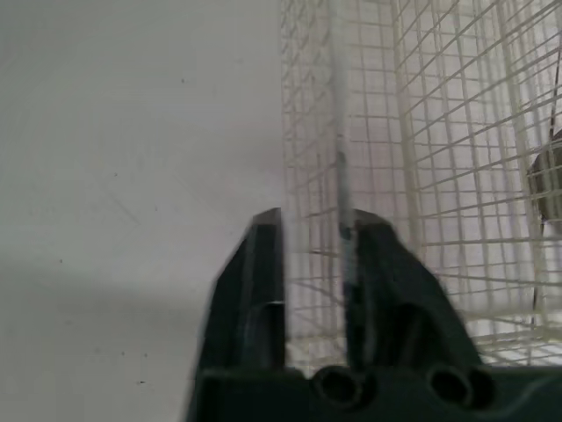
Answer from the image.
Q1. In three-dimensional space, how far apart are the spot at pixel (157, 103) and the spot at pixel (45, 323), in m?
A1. 0.115 meters

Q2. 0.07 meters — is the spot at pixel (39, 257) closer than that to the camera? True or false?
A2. false

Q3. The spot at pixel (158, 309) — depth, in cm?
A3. 15.9 centimeters

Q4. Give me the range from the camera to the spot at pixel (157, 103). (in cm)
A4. 17.1 centimeters

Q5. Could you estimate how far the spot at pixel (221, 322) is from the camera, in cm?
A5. 6.3 centimeters

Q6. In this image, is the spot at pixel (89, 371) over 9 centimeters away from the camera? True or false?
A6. true

